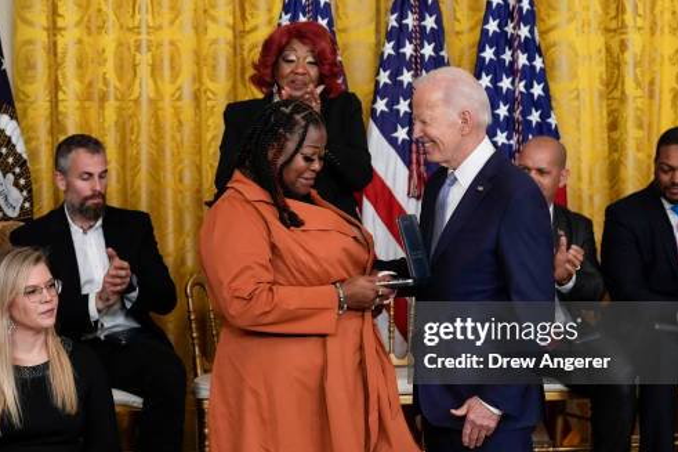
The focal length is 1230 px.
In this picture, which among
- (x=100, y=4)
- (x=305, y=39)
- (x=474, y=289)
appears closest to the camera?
(x=474, y=289)

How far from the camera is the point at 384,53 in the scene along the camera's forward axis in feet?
20.4

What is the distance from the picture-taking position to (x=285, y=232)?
11.5 feet

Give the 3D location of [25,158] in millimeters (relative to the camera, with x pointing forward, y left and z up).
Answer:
(5775, 1471, 317)

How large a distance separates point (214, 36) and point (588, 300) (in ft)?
7.37

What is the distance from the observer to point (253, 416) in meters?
3.56

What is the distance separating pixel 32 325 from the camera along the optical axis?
12.2ft

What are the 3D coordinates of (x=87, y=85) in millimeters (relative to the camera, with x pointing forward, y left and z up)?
(6112, 1246, 698)

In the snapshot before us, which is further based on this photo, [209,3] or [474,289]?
[209,3]

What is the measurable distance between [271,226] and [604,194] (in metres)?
3.40

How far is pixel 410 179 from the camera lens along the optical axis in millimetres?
6117

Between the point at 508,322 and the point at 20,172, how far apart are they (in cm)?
315

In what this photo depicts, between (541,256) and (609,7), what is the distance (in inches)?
143

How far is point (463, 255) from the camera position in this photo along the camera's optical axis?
3322mm

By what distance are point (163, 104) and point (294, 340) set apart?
286 cm

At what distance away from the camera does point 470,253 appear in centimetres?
331

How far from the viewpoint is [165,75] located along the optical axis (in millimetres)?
6154

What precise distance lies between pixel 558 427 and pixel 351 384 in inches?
106

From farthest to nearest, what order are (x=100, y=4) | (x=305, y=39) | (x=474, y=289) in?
(x=100, y=4)
(x=305, y=39)
(x=474, y=289)

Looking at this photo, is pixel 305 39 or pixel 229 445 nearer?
pixel 229 445

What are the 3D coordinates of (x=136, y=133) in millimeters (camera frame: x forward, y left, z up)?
(6144, 1012, 461)

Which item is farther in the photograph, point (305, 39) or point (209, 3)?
point (209, 3)

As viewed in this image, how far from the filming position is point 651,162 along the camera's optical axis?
6537 millimetres
